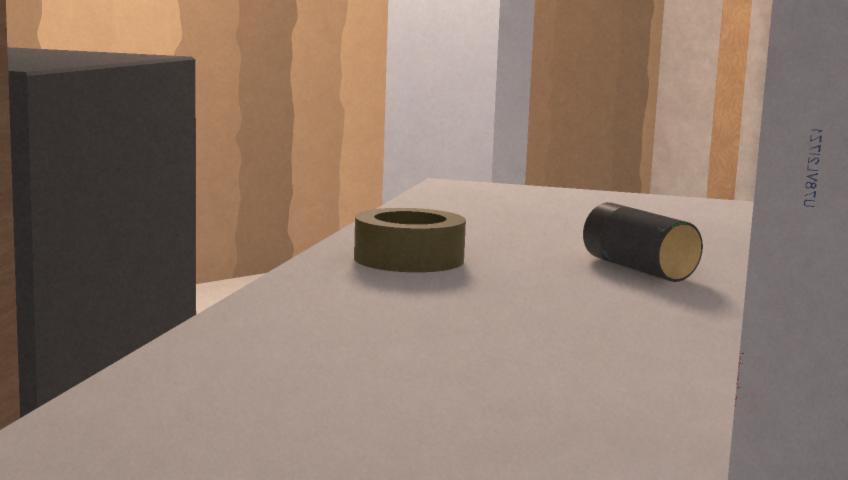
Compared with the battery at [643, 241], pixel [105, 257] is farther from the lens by 97.7 centimetres.
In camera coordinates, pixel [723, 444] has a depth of 31.6 centimetres.
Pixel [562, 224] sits 62.1 centimetres from the camera.
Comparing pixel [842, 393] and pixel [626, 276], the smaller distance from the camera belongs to pixel [842, 393].
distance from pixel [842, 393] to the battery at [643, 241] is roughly 26.3 centimetres
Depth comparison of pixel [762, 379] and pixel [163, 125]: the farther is pixel [163, 125].
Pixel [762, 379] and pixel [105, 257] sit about 131.8 centimetres from each other.
